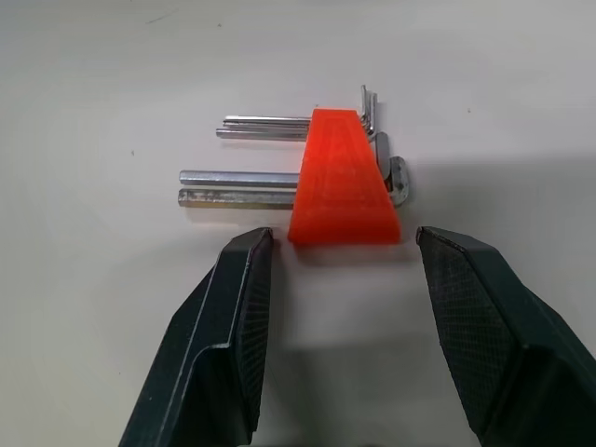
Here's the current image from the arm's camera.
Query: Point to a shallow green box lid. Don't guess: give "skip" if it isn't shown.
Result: skip
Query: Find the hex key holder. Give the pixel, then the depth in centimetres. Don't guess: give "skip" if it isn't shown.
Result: (344, 180), 9.7 cm
